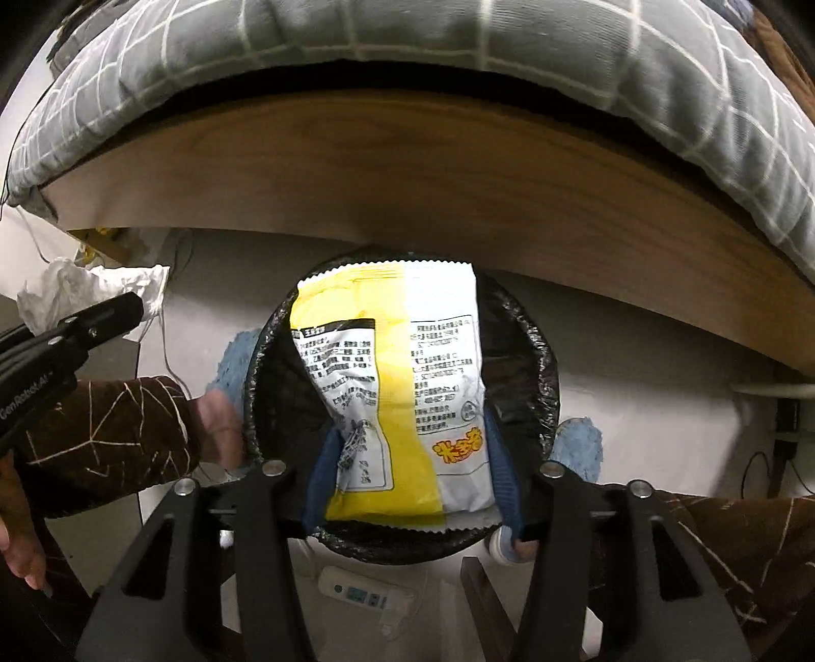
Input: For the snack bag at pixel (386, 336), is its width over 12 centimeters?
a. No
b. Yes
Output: a. No
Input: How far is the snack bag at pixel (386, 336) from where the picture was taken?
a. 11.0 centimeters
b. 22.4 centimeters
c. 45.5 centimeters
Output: a. 11.0 centimeters
